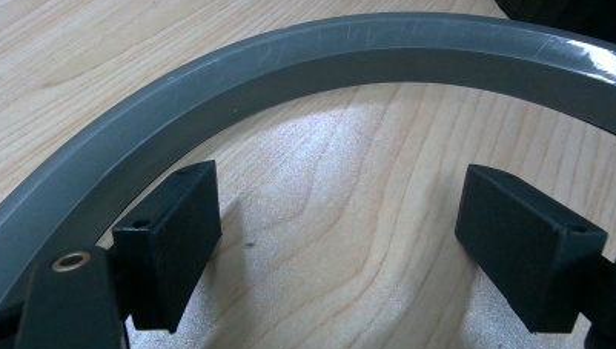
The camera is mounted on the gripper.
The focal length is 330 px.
Q: Between pixel (142, 275) and pixel (323, 248), which is further from where the shot was taken?
A: Pixel (323, 248).
Q: Between pixel (610, 43) and pixel (360, 340), which is further from where the shot was taken?
A: Pixel (610, 43).
Q: distance from camera to pixel (452, 269)?
A: ~9.8 centimetres.
Q: distance camera pixel (460, 295)
A: ~9.5 centimetres.
Q: If I'm looking through this camera, how far away is pixel (430, 223)?
A: ~10.5 centimetres.
